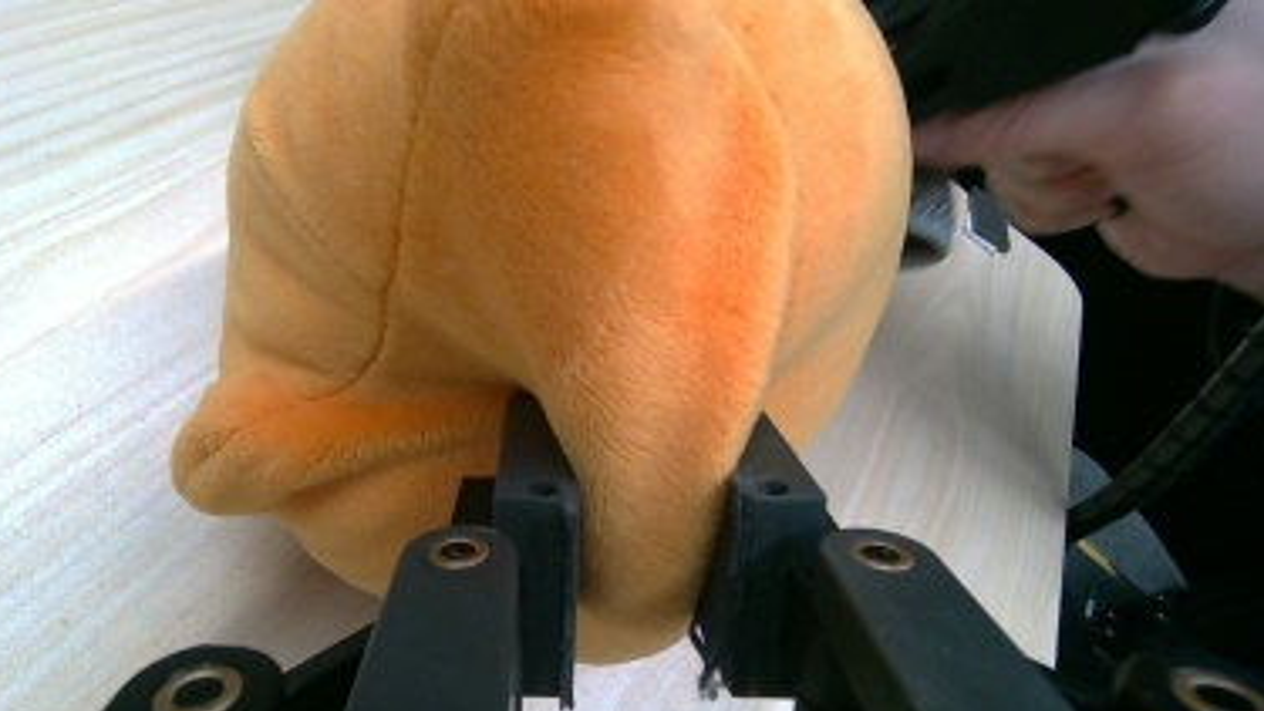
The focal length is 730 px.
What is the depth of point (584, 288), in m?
0.08
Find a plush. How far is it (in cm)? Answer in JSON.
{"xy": [571, 193], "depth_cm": 7.4}
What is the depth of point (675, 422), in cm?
8.0
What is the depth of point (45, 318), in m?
0.15
